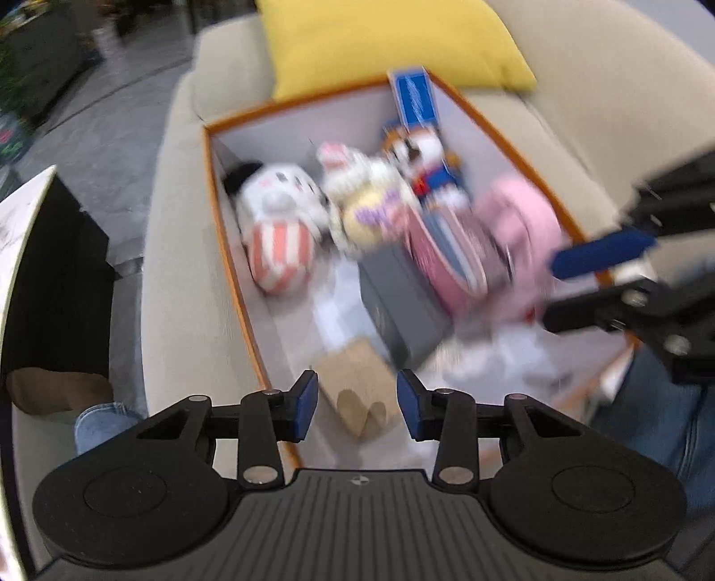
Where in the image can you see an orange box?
(233, 277)

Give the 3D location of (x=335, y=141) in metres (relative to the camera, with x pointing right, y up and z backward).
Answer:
(-0.030, 0.147, -0.274)

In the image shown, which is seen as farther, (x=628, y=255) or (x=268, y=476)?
(x=628, y=255)

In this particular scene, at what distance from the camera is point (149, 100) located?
41.50 inches

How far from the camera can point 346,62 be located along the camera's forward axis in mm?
330

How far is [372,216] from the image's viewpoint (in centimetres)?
23.7

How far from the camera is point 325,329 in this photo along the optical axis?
0.890 ft

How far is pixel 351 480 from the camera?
0.062m

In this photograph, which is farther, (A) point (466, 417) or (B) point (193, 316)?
(B) point (193, 316)

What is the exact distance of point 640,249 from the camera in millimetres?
126

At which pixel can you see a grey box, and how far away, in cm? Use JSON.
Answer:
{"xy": [402, 304], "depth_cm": 19.6}

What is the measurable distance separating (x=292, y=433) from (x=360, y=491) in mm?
47

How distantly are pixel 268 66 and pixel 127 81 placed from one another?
1.698m

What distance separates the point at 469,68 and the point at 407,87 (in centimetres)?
24.1

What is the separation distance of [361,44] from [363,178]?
23.7 centimetres

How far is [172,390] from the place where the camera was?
253 millimetres

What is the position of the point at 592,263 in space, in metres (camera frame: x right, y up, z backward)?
(0.119, 0.024, -0.152)

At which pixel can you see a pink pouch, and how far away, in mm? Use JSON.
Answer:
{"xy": [523, 224], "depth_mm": 181}

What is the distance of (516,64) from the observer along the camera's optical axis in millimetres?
392

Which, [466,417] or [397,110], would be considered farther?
[397,110]

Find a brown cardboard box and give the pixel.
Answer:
(358, 385)
